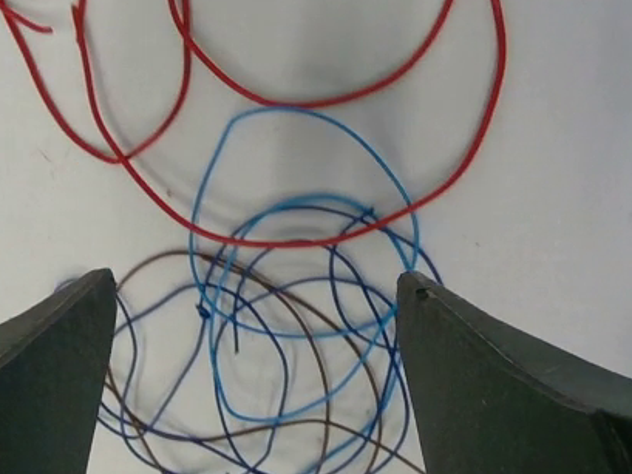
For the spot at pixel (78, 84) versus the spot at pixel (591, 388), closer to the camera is the spot at pixel (591, 388).
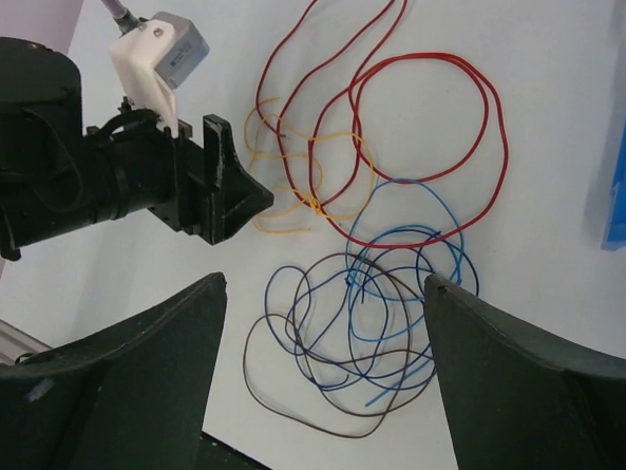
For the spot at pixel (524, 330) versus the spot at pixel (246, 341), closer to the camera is the spot at pixel (524, 330).
